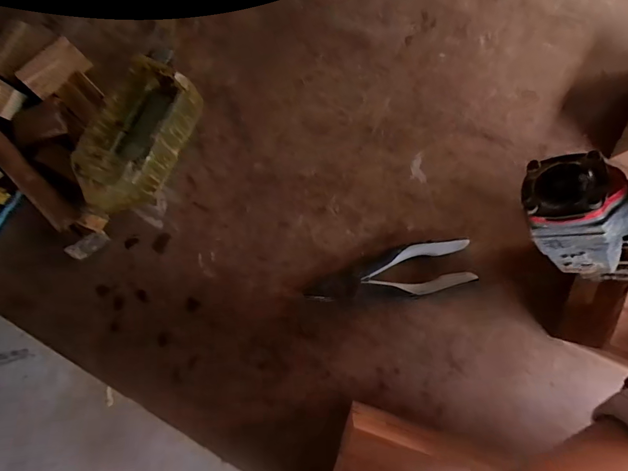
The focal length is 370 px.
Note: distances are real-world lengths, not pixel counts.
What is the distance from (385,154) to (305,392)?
1.001 feet

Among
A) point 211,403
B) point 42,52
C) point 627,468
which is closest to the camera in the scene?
point 627,468

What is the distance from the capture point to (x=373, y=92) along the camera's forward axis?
478 millimetres

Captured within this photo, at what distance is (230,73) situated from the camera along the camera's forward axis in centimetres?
49.8

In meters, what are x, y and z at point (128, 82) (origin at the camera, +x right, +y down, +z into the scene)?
(-0.228, -0.188, 0.457)

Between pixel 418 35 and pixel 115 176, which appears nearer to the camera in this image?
pixel 115 176

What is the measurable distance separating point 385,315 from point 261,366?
16.0 cm

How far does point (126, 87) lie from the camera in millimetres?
457

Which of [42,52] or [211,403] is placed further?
[42,52]

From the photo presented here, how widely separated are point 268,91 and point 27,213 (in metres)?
0.358

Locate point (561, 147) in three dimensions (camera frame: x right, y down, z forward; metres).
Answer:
(0.297, -0.105, 0.445)

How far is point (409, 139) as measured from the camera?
0.467 meters

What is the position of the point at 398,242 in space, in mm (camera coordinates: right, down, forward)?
(103, 8, 452)

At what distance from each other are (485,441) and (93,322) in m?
0.481

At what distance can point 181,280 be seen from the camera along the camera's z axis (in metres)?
0.465

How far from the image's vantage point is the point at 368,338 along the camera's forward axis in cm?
43.7

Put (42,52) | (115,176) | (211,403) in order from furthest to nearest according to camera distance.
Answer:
(42,52)
(211,403)
(115,176)

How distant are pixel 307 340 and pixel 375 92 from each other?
32.3cm

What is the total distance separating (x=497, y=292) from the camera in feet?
1.420

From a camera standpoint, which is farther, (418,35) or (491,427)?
(418,35)

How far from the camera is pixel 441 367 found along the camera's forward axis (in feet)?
1.406

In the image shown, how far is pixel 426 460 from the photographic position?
1.114 feet

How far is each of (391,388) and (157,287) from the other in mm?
309
